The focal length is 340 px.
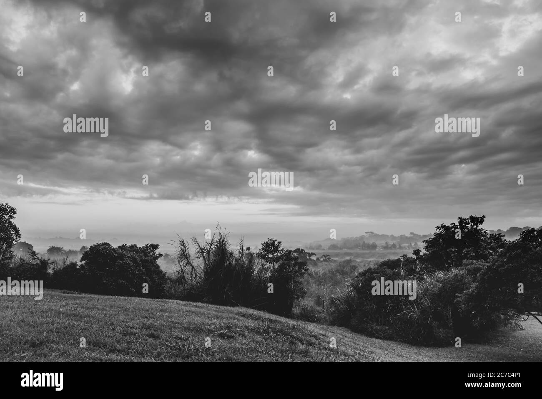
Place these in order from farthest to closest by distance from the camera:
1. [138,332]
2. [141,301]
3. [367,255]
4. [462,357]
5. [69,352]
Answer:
[367,255] → [141,301] → [462,357] → [138,332] → [69,352]

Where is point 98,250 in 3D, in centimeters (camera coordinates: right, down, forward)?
(-764, 226, 1521)

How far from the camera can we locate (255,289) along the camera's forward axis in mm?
15289

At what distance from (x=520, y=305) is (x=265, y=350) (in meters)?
7.23

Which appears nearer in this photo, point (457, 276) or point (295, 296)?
point (457, 276)

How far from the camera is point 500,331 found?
1251 cm

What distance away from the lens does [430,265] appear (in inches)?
637

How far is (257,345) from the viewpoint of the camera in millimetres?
7863

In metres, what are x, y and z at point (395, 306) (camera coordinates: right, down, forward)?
(4.85, 4.15, 13.35)

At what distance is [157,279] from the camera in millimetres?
15797

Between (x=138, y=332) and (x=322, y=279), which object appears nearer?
(x=138, y=332)

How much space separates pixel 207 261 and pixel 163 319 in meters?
6.35

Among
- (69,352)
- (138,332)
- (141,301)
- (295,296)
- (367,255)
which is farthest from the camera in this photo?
(367,255)

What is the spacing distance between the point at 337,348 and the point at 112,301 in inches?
301

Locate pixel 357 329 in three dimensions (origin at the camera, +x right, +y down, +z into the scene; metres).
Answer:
(3.35, 5.00, 13.24)

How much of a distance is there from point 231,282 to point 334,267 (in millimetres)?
13767

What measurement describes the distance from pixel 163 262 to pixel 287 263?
9.46 metres

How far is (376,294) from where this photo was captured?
1391cm

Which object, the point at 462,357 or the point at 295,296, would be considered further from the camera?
the point at 295,296

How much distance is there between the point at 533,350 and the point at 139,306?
12.3 m

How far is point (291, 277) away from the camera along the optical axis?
15.7 metres

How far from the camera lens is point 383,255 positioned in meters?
48.1
